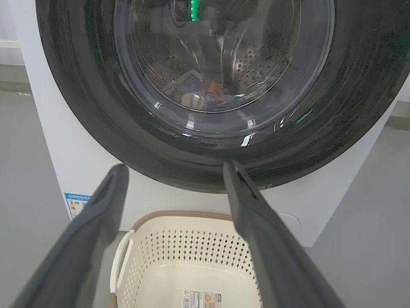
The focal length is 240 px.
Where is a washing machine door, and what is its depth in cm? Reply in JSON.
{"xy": [76, 77], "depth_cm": 32.5}
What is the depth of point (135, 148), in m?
0.382
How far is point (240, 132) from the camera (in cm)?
38.7
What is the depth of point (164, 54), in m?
0.359
